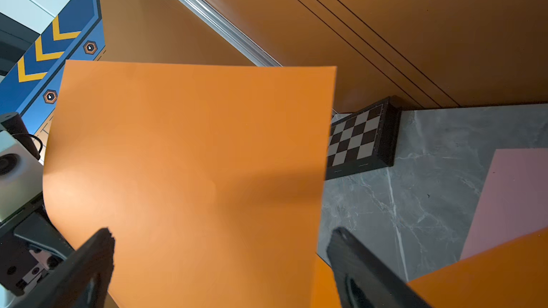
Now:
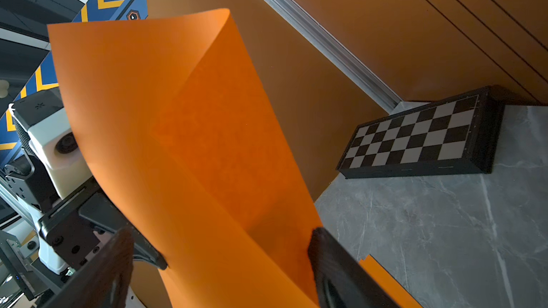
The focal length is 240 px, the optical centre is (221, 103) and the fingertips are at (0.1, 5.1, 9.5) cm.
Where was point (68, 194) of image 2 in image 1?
[6, 216]
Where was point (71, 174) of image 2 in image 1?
[8, 195]
